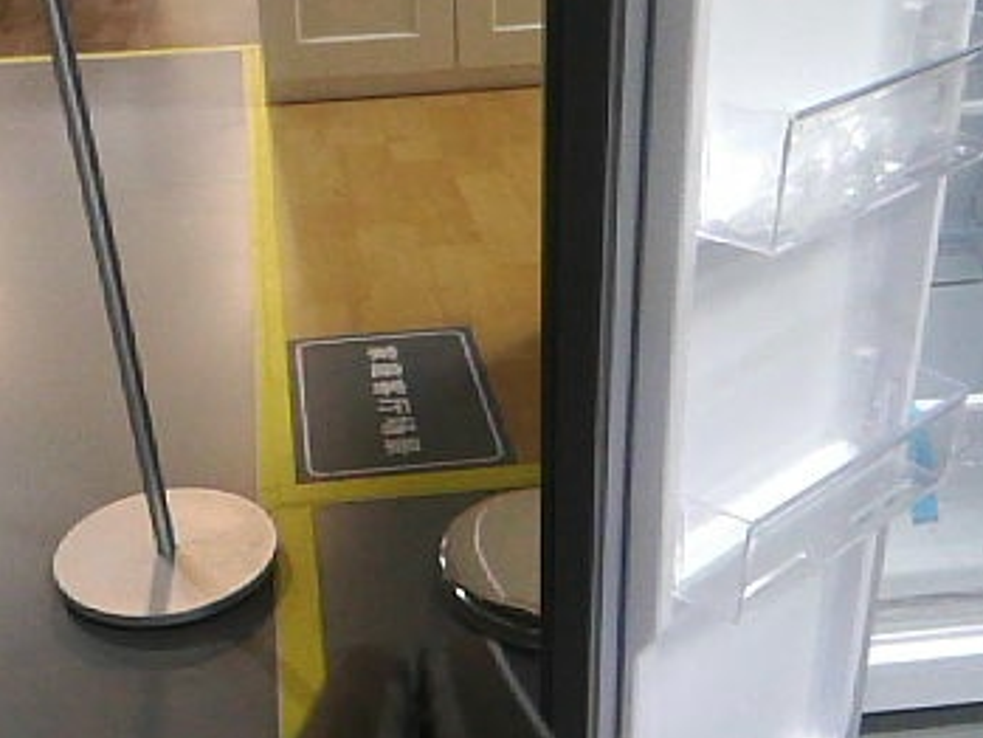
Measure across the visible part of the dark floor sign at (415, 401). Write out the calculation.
True size ~ 29.0 cm
Edges: (297, 411), (491, 395)
Size in pixels = sqrt((491 - 297)**2 + (411 - 395)**2) = 195 px
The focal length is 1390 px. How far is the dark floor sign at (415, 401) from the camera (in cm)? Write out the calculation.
Depth = focal length * true size / size in pixels = 1390 * 29.0 / 195 = 206.7 cm
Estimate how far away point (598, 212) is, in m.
0.830
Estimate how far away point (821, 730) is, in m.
1.271
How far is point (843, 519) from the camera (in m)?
1.063
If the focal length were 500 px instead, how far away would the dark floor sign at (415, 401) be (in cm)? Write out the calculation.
Depth = focal length * true size / size in pixels = 500 * 29.0 / 195 = 74.4 cm
